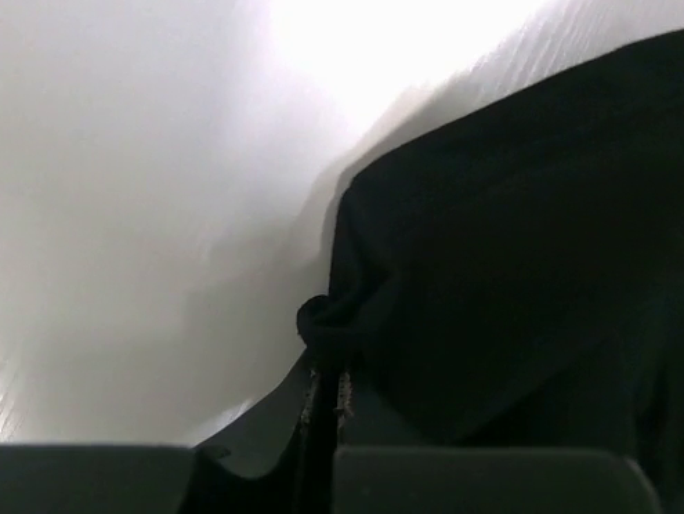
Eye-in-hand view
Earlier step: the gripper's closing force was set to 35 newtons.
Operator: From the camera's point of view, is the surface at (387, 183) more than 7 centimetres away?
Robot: Yep
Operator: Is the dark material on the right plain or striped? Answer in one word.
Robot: Plain
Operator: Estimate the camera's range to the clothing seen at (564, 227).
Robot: 15.3 centimetres from the camera.
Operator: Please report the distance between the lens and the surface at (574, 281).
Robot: It's about 15.4 centimetres away.
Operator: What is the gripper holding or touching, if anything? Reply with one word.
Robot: Cloth
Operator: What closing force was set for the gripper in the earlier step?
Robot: 35 newtons
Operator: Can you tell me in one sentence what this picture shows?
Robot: A dark gripper at the bottom of the view is pinching the edge of a piece of black cloth on a shiny, pale surface.
